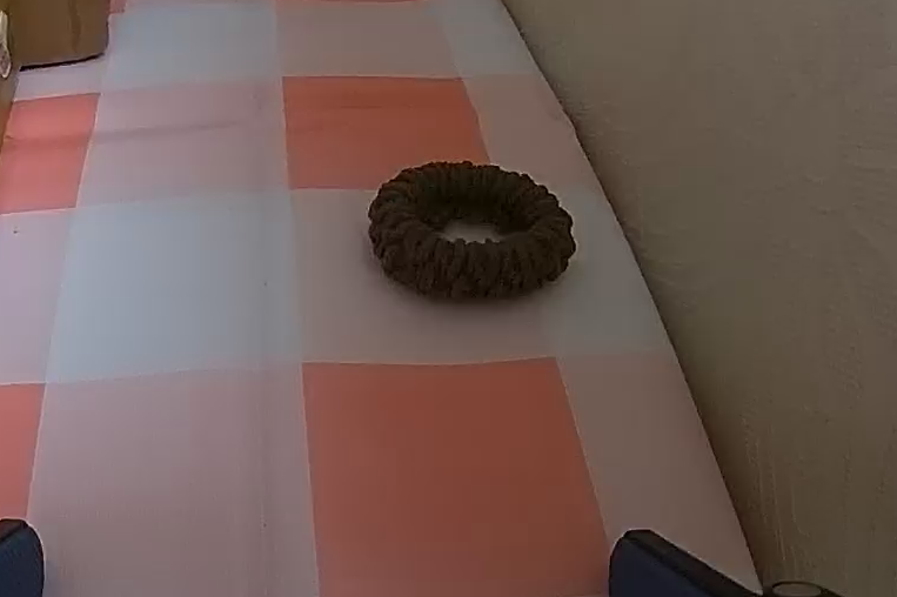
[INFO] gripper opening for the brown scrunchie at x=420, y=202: 4.7 centimeters
